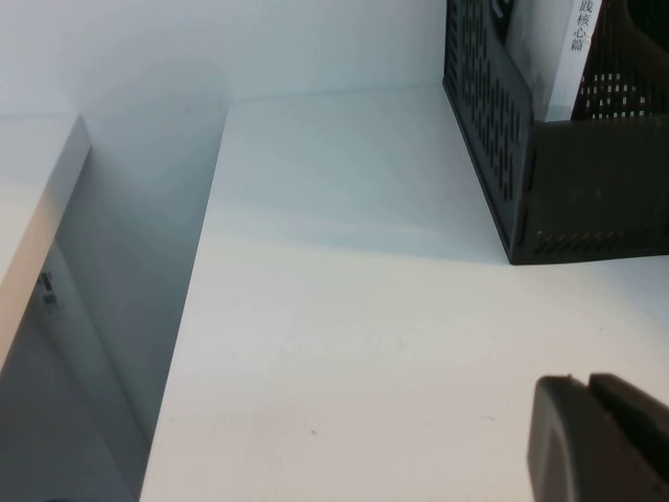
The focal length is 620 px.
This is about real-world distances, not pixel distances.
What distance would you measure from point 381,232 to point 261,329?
113 mm

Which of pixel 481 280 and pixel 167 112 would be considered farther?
pixel 167 112

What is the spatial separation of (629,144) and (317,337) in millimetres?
201

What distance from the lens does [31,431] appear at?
798 millimetres

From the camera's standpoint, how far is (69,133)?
56.7 cm

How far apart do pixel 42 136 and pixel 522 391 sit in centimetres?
46.7

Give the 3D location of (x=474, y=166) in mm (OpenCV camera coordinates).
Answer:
(105, -66, 477)

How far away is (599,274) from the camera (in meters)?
0.382

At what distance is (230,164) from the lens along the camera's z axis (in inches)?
19.98

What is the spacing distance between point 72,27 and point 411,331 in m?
0.404

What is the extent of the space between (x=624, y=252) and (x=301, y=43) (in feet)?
1.077

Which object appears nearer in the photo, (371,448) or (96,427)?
(371,448)

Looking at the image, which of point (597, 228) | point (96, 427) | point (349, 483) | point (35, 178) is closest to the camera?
point (349, 483)

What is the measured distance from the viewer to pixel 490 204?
432 mm

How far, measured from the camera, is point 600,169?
351 millimetres

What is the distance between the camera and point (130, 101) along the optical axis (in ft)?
1.916

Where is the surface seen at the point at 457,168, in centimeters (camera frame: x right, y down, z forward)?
(9.3, -6.5, 48.1)

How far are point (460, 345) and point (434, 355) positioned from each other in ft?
0.053

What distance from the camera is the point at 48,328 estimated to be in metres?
0.666

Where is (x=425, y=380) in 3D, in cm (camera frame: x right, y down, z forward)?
(4.7, 6.7, 32.9)

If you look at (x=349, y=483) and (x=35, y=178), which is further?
(x=35, y=178)

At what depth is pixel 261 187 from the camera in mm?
479

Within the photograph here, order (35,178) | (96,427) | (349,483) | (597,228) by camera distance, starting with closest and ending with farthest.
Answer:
(349,483) < (597,228) < (35,178) < (96,427)
